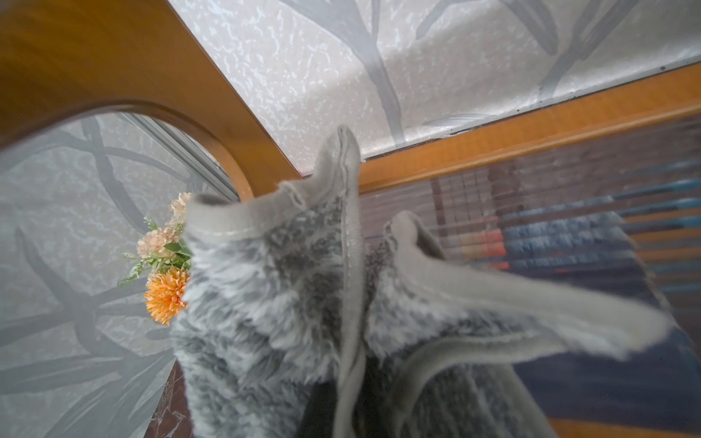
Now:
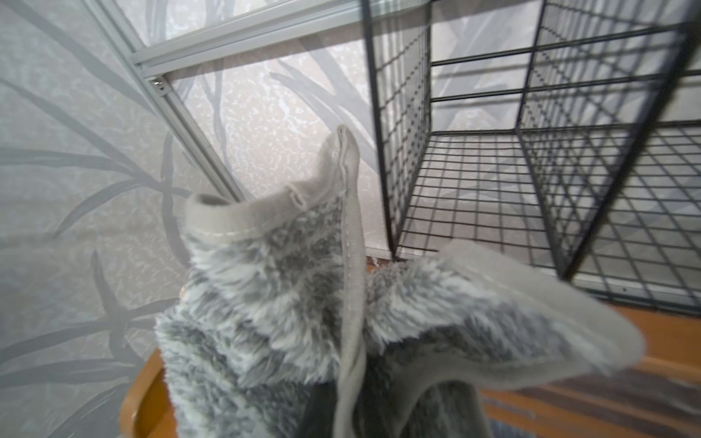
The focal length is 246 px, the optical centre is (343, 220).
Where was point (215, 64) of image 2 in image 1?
out of view
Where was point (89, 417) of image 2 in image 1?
[77, 425]
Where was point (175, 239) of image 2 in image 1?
[129, 209]
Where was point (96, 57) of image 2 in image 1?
out of view
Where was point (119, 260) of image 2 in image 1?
[59, 238]
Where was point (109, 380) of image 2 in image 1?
[92, 379]
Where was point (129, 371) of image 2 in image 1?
[116, 366]
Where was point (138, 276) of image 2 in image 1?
[92, 255]
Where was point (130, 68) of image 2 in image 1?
out of view
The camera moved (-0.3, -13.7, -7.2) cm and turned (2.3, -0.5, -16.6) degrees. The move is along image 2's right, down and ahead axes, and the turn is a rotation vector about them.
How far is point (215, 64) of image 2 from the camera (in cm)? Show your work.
In image 1: out of view, so can't triangulate
Depth ≈ 36.8 cm
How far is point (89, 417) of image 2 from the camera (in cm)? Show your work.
In image 1: (77, 425)
Lens distortion: small, but non-square pixels can throw off triangulation
Depth ≈ 39.1 cm
